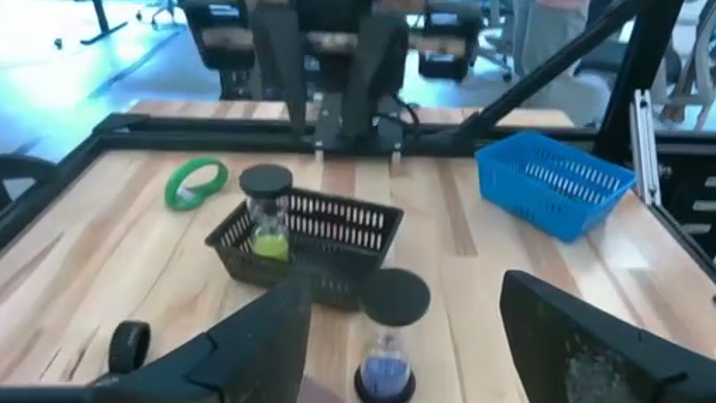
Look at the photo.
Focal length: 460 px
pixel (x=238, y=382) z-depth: 6.2 cm
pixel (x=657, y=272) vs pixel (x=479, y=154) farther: pixel (x=479, y=154)
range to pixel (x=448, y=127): 67.7 cm
